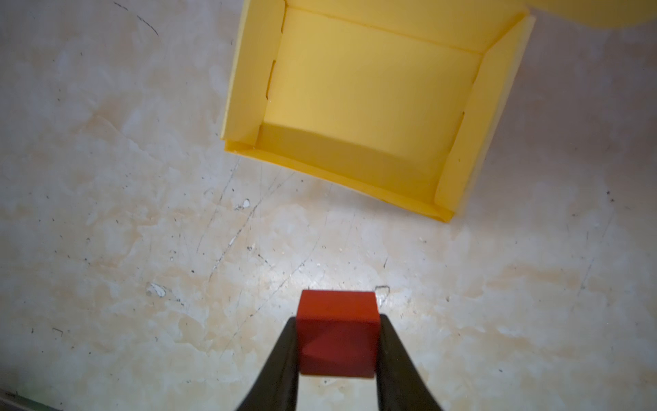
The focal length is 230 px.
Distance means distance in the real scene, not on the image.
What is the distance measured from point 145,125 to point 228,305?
163 millimetres

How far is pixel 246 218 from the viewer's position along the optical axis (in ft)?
0.630

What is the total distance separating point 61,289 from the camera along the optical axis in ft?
0.755

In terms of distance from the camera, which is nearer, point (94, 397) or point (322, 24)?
point (322, 24)

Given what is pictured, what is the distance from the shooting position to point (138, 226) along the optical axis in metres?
0.209

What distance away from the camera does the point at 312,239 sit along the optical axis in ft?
0.606

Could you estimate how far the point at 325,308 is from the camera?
3.38 inches

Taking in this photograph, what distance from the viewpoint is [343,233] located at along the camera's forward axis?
18.1 centimetres

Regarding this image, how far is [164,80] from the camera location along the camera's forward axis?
0.191 metres

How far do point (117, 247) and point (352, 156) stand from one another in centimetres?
23.2

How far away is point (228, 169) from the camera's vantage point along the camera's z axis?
0.190 m

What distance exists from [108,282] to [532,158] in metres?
0.370

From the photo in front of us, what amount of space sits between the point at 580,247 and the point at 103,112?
38.7 cm

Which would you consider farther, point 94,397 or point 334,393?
point 94,397

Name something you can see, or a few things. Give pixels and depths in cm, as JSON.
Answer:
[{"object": "pale yellow thin-card paper box", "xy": [373, 99], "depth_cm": 16.7}, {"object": "pale marbled tabletop", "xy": [142, 213], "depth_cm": 20.7}, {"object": "small red cube", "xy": [337, 334], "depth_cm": 8.3}]

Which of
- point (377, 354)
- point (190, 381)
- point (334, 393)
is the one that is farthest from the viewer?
point (190, 381)

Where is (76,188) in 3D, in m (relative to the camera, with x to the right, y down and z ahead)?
(-0.240, -0.010, 0.215)

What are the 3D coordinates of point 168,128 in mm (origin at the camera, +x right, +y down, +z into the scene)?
(-139, -57, 194)
